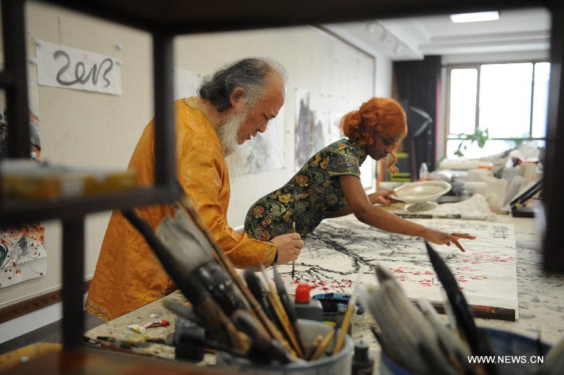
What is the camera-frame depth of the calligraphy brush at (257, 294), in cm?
75.1
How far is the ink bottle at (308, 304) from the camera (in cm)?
94.7
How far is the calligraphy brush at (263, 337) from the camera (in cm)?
59.5
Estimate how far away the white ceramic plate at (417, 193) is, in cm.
297.7
